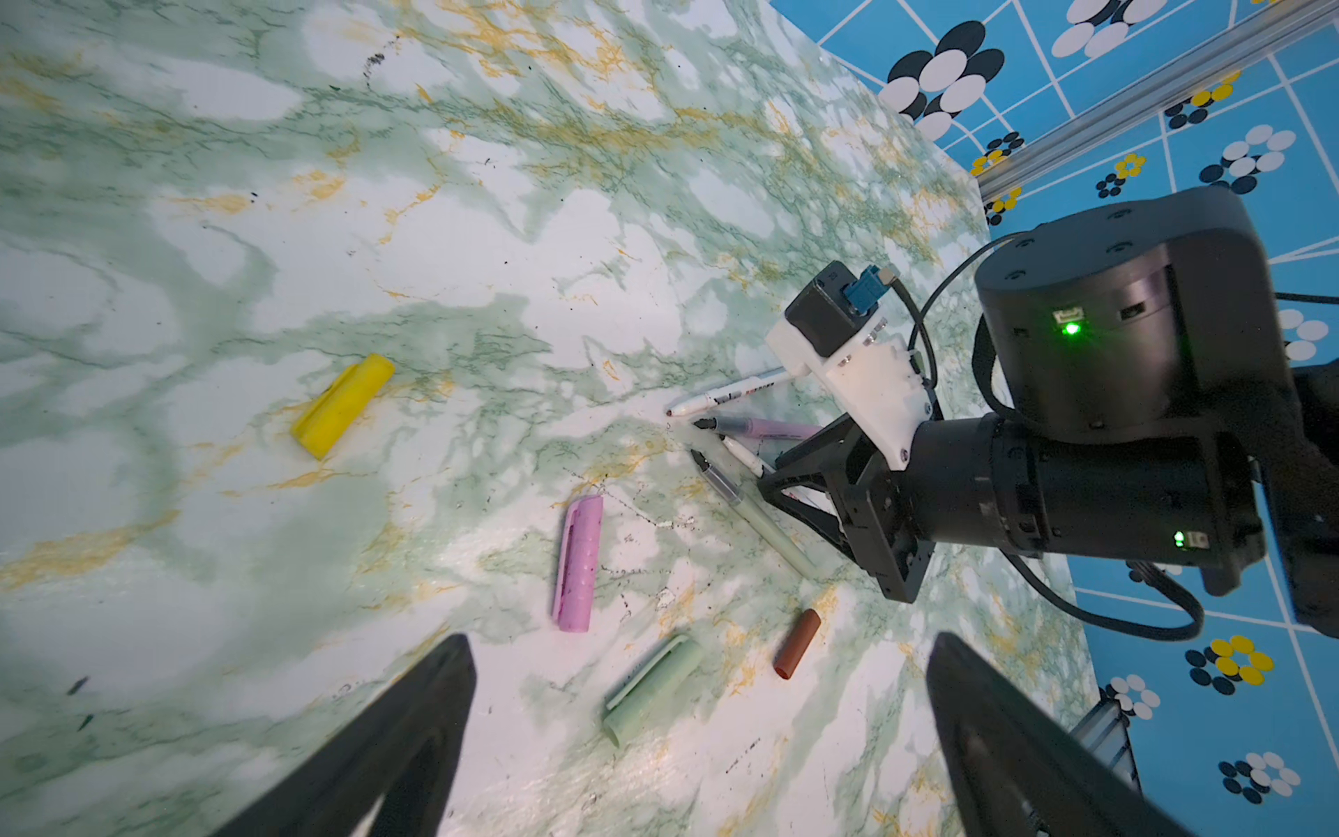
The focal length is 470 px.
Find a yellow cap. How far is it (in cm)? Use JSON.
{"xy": [344, 405], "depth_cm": 17.8}
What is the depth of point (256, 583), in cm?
15.9
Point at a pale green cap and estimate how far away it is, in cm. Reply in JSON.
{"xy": [653, 689], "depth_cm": 22.6}
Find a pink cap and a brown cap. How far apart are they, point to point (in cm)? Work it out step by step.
Pink cap: pixel (577, 562), depth ≈ 21.8 cm
Brown cap: pixel (797, 642), depth ≈ 29.0 cm
Offset in the image plane ≈ 13.8 cm
Depth offset = 29.0 − 21.8 = 7.2 cm
Distance = √(offset in the image plane² + depth offset²) = √(13.8² + 7.2²) = 15.6 cm
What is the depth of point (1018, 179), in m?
0.766
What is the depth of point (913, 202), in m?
0.571
